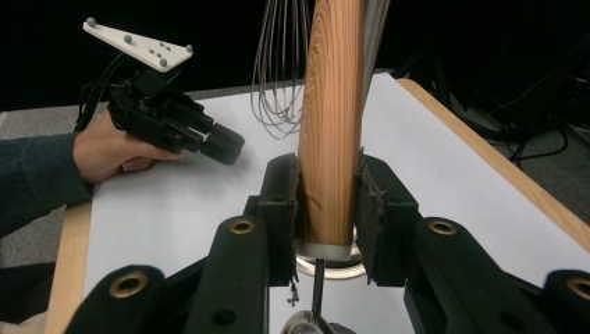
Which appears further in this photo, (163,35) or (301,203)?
(163,35)

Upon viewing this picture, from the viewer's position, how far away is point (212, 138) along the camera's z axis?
328mm

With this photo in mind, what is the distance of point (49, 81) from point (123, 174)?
3.484 ft

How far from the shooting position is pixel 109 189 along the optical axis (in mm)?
353

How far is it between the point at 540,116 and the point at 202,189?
164.2cm

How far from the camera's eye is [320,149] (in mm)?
98

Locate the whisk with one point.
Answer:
(281, 77)

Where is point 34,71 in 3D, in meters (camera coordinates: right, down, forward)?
(-0.923, -0.337, 1.066)

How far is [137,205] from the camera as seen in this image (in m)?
0.341

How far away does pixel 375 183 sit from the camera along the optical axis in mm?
84

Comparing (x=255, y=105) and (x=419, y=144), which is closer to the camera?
(x=419, y=144)

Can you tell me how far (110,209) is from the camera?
33.5 centimetres

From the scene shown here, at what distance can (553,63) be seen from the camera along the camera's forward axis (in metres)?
1.163

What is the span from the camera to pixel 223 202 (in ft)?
1.148

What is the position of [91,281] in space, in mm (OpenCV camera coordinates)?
(-188, 107, 278)

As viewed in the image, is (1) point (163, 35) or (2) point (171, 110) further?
(1) point (163, 35)

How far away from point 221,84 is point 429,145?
1.111 metres

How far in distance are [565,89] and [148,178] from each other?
1.745m
